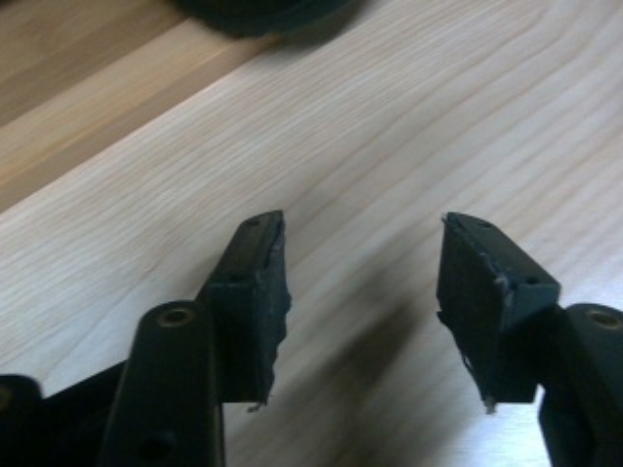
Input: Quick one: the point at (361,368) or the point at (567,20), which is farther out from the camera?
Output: point at (567,20)
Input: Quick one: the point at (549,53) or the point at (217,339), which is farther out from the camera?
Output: point at (549,53)
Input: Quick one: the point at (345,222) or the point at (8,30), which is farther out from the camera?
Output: point at (8,30)
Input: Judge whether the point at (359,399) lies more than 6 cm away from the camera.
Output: Yes
